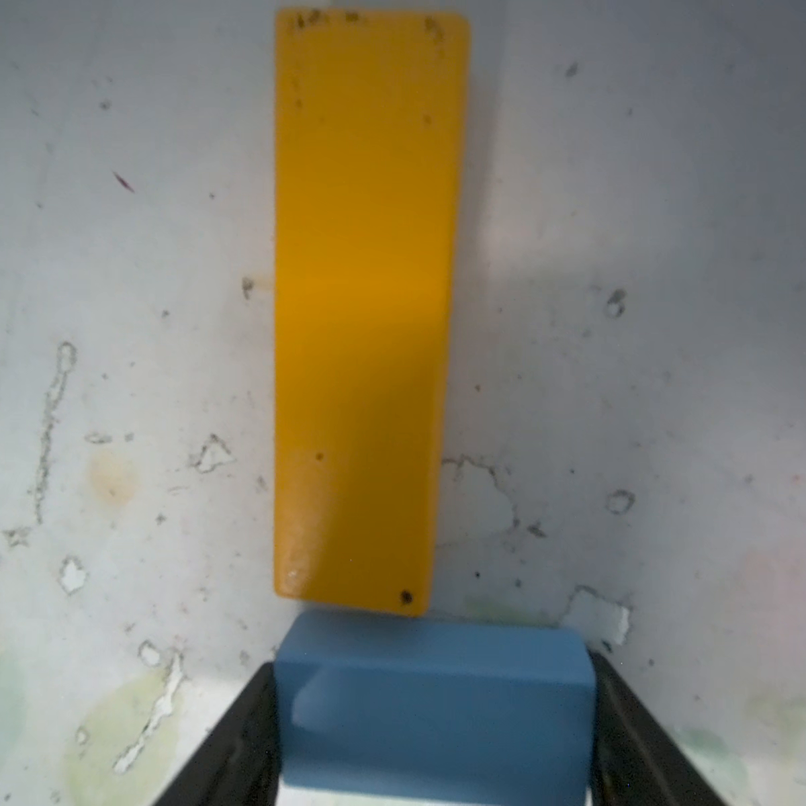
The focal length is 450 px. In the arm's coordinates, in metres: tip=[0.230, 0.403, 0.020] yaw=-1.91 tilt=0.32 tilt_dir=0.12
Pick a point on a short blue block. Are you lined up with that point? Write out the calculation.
Short blue block: pixel (431, 698)
Spot straight below the gripper: (417, 671)
Gap right in the picture: about 0.004 m
Gap up in the picture: about 0.007 m (as if seen from straight overhead; perspective puts the point's pixel below the landing spot)
Picture right, in the arm's axes = (cos(yaw), sin(yaw)) = (cos(-1.91), sin(-1.91)) = (-0.333, -0.943)
Picture up, in the arm's axes = (-sin(yaw), cos(yaw)) = (0.943, -0.333)
Move = gap right * picture right + gap up * picture up = 0.004 * (-0.333, -0.943) + 0.007 * (0.943, -0.333) = (0.005, -0.006) m
New position = tip + move = (0.230, 0.403) + (0.005, -0.006) = (0.235, 0.397) m
Distance to move = sqrt(0.005^2 + (-0.006)^2) = 0.008 m
Lined up (within 0.02 m)? 0.008 < 0.02, so yes
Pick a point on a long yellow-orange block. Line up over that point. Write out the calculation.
Long yellow-orange block: pixel (365, 299)
Spot straight below the gripper: (417, 671)
Gap right in the picture: about -0.007 m
Gap up in the picture: about 0.071 m
Picture right, in the arm's axes = (cos(yaw), sin(yaw)) = (cos(-1.91), sin(-1.91)) = (-0.333, -0.943)
Picture up, in the arm's axes = (-sin(yaw), cos(yaw)) = (0.943, -0.333)
Move = gap right * picture right + gap up * picture up = -0.007 * (-0.333, -0.943) + 0.071 * (0.943, -0.333) = (0.069, -0.017) m
New position = tip + move = (0.230, 0.403) + (0.069, -0.017) = (0.299, 0.386) m
Distance to move = sqrt(0.069^2 + (-0.017)^2) = 0.071 m
Already lined up (within 0.02 m)? 0.071 >= 0.02, so no
